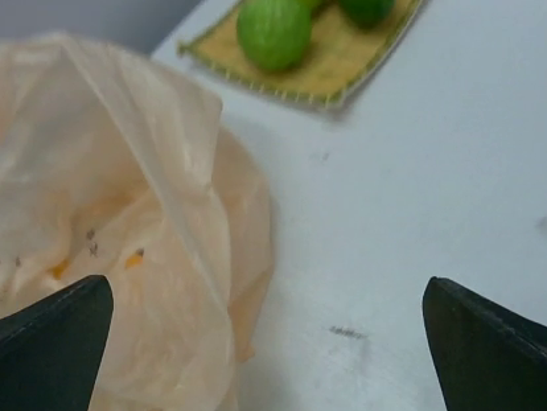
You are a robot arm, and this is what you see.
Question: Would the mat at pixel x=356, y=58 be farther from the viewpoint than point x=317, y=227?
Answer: Yes

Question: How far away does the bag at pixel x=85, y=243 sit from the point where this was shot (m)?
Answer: 0.477

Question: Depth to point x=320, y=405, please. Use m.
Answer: 0.372

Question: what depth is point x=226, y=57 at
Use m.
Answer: 0.579

